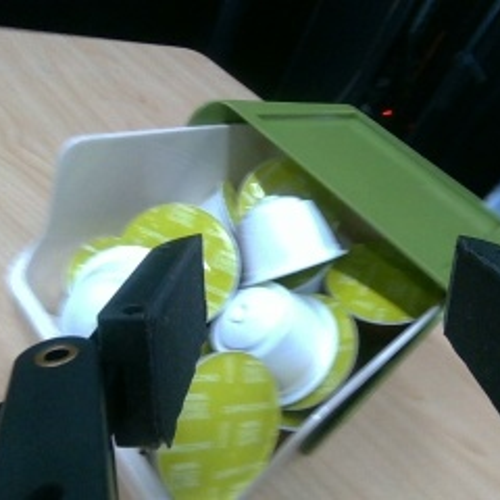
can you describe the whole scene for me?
a white box with a green flap or lid sits on a light wood table, filled with white capsules that have yellow-green foil tops. two black gripper fingers reach in from the sides of the view. the background behind the table is dark.
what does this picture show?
it shows an open box of white and yellow-green capsules on a wooden table, seen between two black gripper fingers.
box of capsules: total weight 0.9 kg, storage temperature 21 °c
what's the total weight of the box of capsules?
the box of capsules weighs 0.9 kg in total.
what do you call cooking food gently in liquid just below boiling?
simmering
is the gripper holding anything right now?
no, the gripper's fingers are open with nothing held between them.
